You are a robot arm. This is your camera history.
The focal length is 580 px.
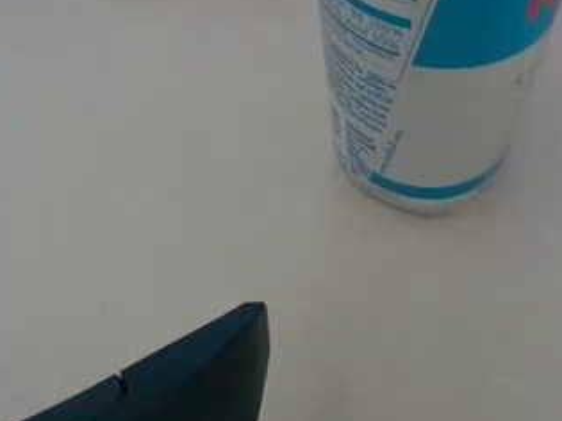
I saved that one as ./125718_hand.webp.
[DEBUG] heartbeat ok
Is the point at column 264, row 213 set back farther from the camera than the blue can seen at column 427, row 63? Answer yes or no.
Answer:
yes
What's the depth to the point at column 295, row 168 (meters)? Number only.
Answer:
0.181
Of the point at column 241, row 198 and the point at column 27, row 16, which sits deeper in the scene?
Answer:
point at column 27, row 16
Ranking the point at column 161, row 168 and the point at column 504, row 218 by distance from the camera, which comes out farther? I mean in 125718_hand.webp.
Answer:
point at column 161, row 168
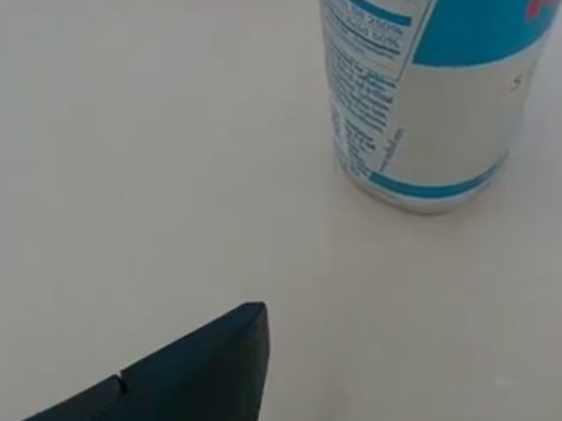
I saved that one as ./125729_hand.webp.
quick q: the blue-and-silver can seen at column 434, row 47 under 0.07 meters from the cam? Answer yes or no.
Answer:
no
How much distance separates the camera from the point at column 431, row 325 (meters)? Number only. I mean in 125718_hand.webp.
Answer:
0.151
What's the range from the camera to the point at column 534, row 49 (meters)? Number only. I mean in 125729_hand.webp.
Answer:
0.118
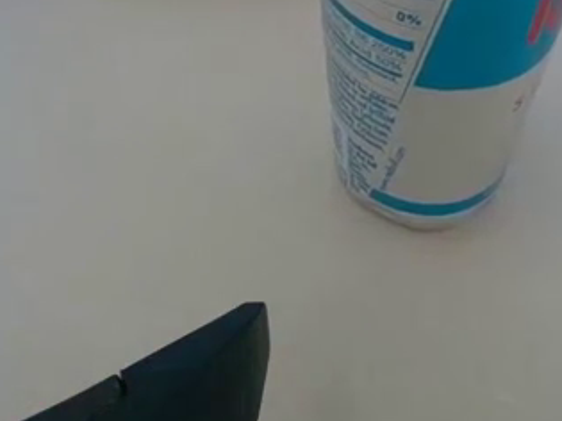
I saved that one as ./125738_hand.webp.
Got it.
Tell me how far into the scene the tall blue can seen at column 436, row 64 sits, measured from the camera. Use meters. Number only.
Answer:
0.112
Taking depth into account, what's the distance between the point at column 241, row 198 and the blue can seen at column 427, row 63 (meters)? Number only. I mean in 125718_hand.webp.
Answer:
0.079
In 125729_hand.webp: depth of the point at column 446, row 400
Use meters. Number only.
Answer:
0.141
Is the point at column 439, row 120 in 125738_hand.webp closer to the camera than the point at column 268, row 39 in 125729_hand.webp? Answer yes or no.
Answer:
yes
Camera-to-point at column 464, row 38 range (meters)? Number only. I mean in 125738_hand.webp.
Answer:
0.105
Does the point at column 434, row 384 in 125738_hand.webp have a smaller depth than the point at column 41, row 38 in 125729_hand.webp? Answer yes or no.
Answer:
yes
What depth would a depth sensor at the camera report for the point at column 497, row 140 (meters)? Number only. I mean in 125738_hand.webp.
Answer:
0.136
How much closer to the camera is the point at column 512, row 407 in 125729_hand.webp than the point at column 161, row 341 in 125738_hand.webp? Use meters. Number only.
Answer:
0.026
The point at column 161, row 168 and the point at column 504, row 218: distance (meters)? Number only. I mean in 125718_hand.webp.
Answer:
0.106
